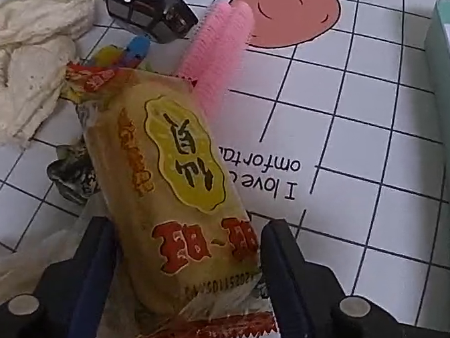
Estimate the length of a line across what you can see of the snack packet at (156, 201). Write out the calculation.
Real span ≈ 3.9 cm
Endpoints: (110, 213), (232, 183)
Span in the image = √((232 - 110)² + (213 - 183)²) = 126 px
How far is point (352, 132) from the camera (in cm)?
18.1
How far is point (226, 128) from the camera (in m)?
0.20
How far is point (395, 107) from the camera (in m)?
0.18
